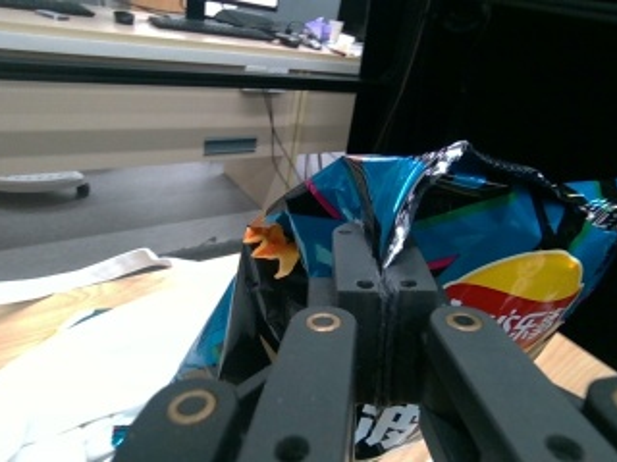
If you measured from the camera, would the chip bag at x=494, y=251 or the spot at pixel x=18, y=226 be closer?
The chip bag at x=494, y=251, it seems.
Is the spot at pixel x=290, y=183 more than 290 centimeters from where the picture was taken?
nope
